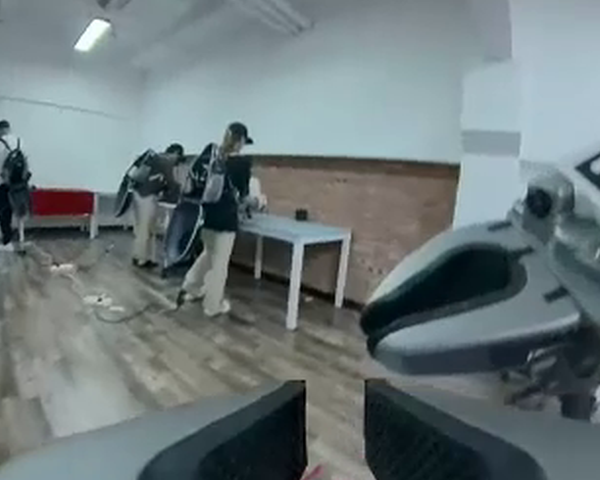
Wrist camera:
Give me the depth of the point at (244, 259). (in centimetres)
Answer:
367.3 centimetres.
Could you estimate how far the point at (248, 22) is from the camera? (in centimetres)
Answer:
316.6 centimetres.
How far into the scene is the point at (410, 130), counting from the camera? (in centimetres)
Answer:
222.5 centimetres.
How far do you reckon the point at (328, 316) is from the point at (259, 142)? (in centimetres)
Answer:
201.9 centimetres.
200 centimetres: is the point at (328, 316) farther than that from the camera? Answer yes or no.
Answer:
Yes.
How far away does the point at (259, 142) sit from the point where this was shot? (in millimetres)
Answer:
3232 millimetres.
